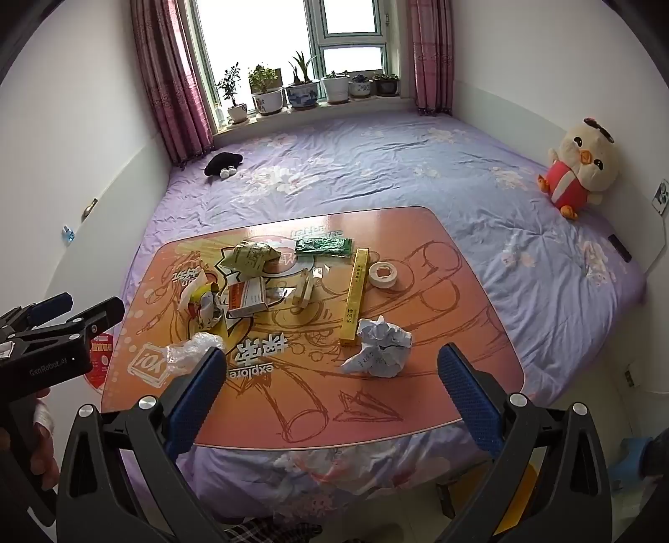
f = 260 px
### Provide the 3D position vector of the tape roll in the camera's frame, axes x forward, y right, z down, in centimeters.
(33.7, 6.7, 0.7)

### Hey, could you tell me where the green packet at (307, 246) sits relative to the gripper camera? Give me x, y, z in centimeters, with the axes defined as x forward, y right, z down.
(40.4, -4.1, -4.5)

